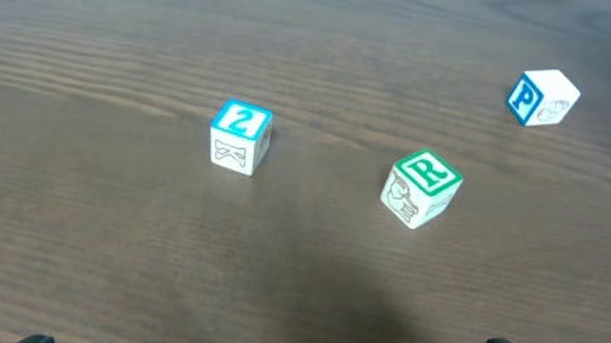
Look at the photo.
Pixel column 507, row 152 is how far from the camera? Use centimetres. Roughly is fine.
Around 33 cm

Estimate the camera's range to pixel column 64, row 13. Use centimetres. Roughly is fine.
Around 38 cm

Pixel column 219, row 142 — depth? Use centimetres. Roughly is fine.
Around 27 cm

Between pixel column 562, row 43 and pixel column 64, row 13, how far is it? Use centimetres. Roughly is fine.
Around 45 cm

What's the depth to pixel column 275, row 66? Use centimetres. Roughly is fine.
Around 36 cm

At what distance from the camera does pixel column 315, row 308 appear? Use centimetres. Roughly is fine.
Around 23 cm

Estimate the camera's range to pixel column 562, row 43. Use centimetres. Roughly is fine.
Around 45 cm

